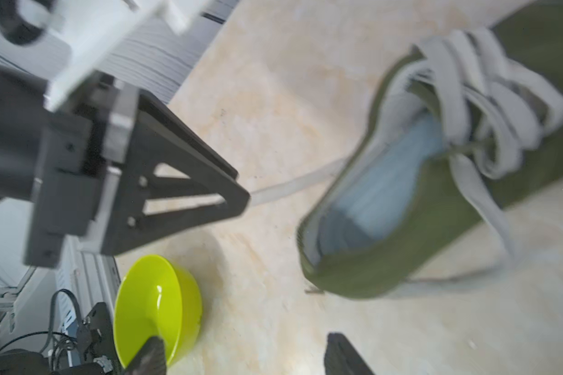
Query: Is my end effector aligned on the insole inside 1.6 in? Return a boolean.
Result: False
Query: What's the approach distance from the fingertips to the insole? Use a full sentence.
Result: Counting only the direction the gripper points, the insole is ahead of the jaw tips by 5.1 in.
